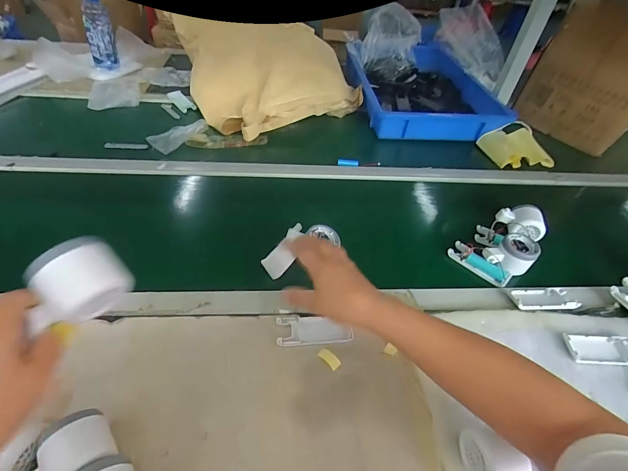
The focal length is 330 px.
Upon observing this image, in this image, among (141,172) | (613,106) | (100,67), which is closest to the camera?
(141,172)

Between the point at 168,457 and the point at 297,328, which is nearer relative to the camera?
the point at 168,457

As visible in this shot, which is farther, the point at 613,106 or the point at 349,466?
the point at 613,106

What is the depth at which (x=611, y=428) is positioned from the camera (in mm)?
248

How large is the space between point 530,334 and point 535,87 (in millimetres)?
788

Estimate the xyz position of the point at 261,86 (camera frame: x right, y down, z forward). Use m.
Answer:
(-0.135, -0.382, 0.837)

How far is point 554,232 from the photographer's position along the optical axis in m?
0.925

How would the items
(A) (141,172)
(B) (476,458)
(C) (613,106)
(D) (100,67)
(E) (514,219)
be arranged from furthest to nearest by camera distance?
(D) (100,67)
(C) (613,106)
(A) (141,172)
(E) (514,219)
(B) (476,458)

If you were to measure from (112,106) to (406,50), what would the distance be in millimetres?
930

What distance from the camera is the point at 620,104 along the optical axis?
2.632ft

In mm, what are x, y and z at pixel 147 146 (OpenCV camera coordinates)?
(-392, -210, 771)

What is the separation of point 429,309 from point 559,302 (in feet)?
0.668

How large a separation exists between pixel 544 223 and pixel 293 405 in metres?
0.542

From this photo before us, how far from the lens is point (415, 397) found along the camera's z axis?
0.409 meters

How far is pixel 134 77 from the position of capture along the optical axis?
101.8cm

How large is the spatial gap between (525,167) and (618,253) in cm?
28.0

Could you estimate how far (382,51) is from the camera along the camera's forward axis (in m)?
1.107

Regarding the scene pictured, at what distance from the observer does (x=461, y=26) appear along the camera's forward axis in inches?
40.77

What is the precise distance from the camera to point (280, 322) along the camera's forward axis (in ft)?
1.514

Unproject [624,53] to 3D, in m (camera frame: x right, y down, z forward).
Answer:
(0.709, -0.415, 0.746)

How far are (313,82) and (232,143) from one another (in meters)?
0.257

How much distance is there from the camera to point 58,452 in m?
0.310

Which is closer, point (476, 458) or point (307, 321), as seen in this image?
point (476, 458)
